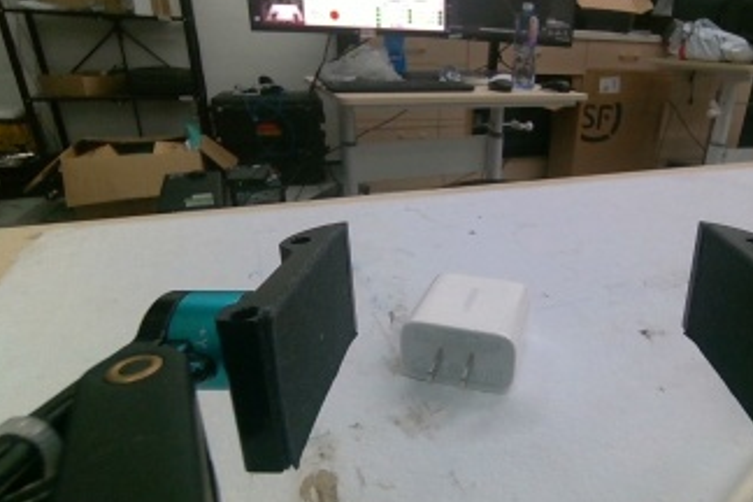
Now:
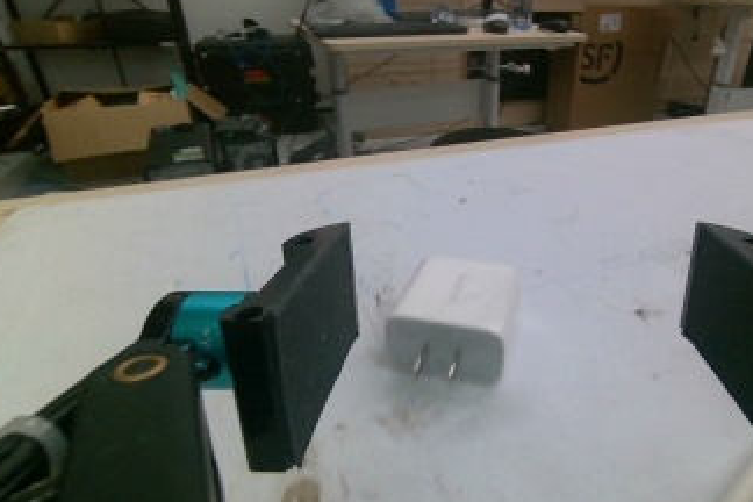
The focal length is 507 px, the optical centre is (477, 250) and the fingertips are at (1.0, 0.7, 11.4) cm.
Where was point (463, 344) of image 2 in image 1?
[475, 349]
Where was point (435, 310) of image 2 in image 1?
[449, 317]
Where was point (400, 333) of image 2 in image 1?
[416, 338]
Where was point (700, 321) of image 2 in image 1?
[703, 321]
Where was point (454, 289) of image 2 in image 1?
[467, 300]
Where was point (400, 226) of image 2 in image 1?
[412, 253]
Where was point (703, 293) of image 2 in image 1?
[705, 293]
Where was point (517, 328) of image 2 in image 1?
[526, 343]
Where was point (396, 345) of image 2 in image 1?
[411, 351]
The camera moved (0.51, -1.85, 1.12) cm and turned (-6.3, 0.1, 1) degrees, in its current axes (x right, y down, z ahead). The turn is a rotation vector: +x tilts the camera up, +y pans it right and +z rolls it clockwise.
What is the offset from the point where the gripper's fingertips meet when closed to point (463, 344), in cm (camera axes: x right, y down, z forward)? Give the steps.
Match in image 1: (475, 349)
Lens distortion: small
Without the rotation = (475, 349) rotated by (6.3, -0.1, -1) degrees = (475, 292)
Parallax in y = 292 - 344 = -52 px
Pixels from centre = 292 - 250 = 42 px
Depth = (focal length · move down - pixels from centre · move ahead) / parallax = (507 · (-1.85) - 42 · 1.12) / (-52) = (-937.95 - 47.04) / (-52) = -984.99 / (-52) = 18.9 cm
Right of the camera = (x - centre x) · depth / focal length = (463 - 477) · 18.9 / 507 = -0.5 cm
Down from the camera = (y - centre y) · depth / focal length = (344 - 250) · 18.9 / 507 = 3.5 cm
Offset = (right, down, depth) - fingertips = (-0.5, 3.5, 18.9) - (1.0, 0.7, 11.4) = (-1.5, 2.8, 7.5) cm
Between the fingers? no
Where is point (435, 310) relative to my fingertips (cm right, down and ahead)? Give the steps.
Match in image 1: (449, 317)
Lens distortion: small
Without the rotation = (449, 317) rotated by (6.3, -0.1, -1) degrees = (449, 261)
Parallax in y = 261 - 310 = -49 px
Pixels from centre = 261 - 250 = 11 px
Depth = (focal length · move down - pixels from centre · move ahead) / parallax = (507 · (-1.85) - 11 · 1.12) / (-49) = (-937.95 - 12.32) / (-49) = -950.27 / (-49) = 19.4 cm
Right of the camera = (x - centre x) · depth / focal length = (435 - 477) · 19.4 / 507 = -1.6 cm
Down from the camera = (y - centre y) · depth / focal length = (310 - 250) · 19.4 / 507 = 2.3 cm
Offset = (right, down, depth) - fingertips = (-1.6, 2.3, 19.4) - (1.0, 0.7, 11.4) = (-2.6, 1.6, 8.0) cm
Between the fingers? no
